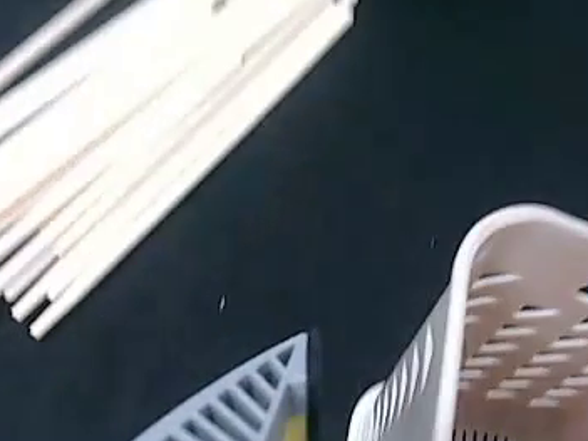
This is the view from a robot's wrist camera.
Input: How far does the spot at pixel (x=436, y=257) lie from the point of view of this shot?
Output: 32.8 centimeters
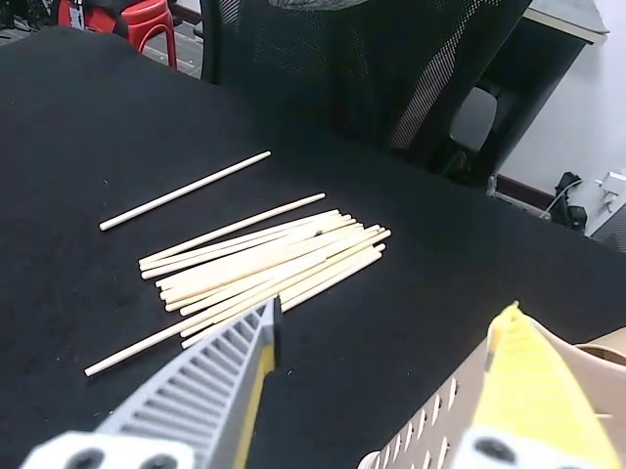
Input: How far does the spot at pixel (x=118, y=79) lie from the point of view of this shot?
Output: 55.9 centimeters
